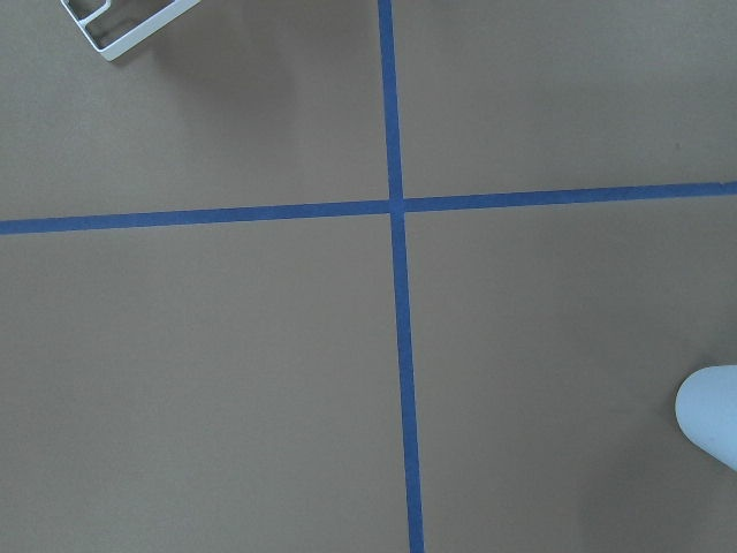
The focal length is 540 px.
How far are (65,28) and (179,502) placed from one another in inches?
13.84

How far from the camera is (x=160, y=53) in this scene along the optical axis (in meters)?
0.389

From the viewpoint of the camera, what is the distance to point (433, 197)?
1.254ft

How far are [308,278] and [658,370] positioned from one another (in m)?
0.253

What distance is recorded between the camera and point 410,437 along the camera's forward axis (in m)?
0.372

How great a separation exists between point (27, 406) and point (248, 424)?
0.156 meters

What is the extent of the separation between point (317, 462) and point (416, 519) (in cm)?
7.8

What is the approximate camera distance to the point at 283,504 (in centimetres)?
36.9

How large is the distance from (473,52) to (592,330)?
0.216 metres

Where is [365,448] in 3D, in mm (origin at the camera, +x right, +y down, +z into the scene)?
(-2, 117, 371)

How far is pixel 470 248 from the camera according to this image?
380 millimetres

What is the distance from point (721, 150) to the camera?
1.258 feet

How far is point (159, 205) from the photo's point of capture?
383 millimetres

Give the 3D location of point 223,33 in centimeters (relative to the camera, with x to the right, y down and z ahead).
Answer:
(-10.6, -17.9, 39.0)

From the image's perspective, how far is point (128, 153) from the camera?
1.262ft

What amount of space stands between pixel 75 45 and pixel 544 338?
0.399m

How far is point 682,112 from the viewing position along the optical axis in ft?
1.264

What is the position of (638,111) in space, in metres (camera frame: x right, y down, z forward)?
(0.194, -0.121, 0.385)
